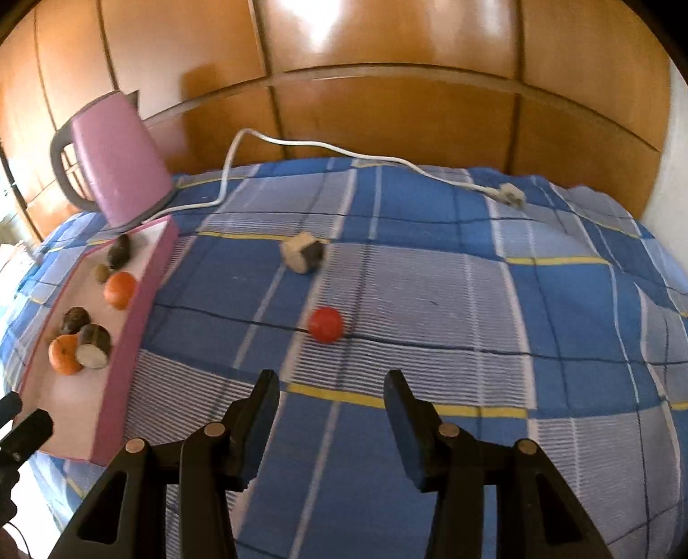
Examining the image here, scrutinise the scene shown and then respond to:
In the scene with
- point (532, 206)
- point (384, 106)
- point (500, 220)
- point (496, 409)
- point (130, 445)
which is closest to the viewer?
point (130, 445)

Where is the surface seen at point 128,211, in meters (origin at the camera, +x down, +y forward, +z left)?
(-0.122, 0.349, 0.354)

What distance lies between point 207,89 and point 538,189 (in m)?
0.59

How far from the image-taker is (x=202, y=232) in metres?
0.31

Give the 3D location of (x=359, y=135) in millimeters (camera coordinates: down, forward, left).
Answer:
(-237, 413, -27)

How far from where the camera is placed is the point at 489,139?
0.37 meters

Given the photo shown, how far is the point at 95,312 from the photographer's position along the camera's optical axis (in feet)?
0.75

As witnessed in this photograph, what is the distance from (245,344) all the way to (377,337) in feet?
0.33

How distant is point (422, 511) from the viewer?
0.11 metres

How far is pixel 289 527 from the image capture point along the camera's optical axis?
103 millimetres

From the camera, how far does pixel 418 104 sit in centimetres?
35.7

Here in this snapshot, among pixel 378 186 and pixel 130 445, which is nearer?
pixel 130 445

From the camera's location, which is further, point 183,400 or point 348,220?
point 348,220

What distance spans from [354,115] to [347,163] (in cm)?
9.3

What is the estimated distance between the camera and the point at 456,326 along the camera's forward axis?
198mm

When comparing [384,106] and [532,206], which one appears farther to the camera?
[384,106]

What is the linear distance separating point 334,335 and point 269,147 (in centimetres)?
40.6

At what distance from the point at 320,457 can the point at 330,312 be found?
0.10m

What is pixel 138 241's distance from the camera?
0.30 meters

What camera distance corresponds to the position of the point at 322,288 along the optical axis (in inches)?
9.31

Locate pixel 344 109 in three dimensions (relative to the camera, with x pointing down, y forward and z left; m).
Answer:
(-0.273, 0.386, -0.004)

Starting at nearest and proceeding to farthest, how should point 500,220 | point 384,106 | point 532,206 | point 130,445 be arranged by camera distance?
point 130,445
point 500,220
point 532,206
point 384,106

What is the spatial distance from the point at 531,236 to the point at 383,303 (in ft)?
0.59
